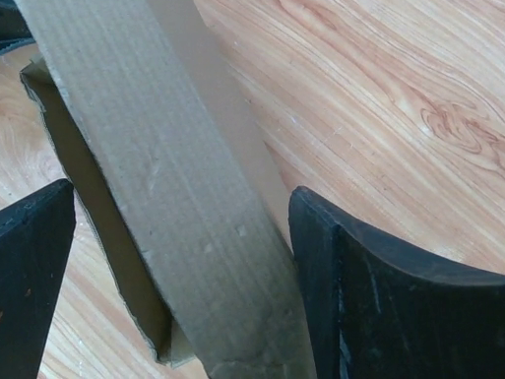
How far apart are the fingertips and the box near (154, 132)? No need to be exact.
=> 3 centimetres
